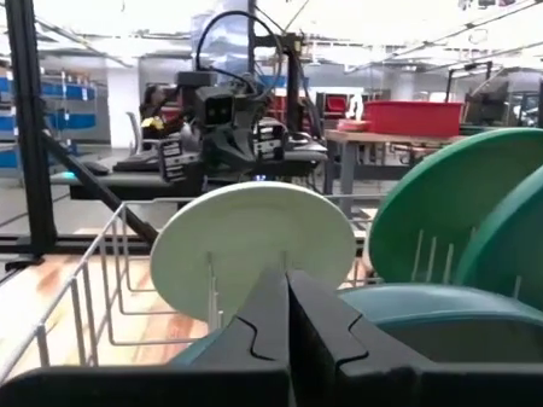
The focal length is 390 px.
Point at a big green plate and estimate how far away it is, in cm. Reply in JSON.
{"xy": [448, 192], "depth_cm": 47.3}
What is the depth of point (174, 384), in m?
0.035
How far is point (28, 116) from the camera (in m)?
0.694
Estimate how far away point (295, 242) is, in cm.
39.4
